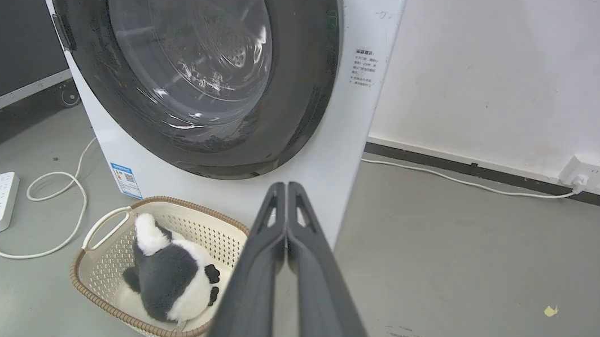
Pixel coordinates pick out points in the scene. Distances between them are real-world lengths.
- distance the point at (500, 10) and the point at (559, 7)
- approximately 127 millimetres
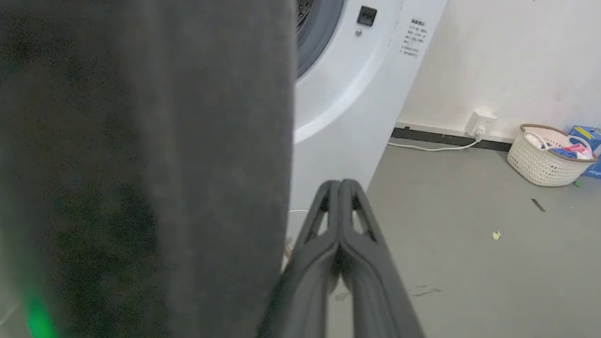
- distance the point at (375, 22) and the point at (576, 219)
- approximately 1102 millimetres
